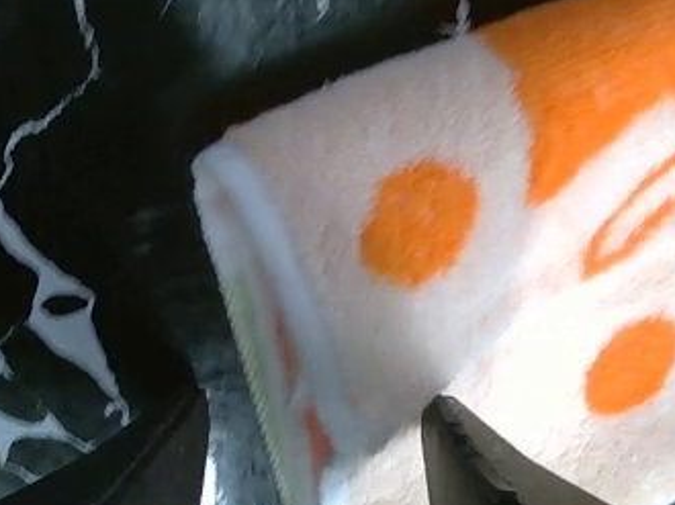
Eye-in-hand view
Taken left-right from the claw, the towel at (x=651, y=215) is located 2.5 inches right.
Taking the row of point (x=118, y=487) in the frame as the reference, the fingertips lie above it.
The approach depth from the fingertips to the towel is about 1.1 inches.
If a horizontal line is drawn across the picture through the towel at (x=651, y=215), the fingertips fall below it.
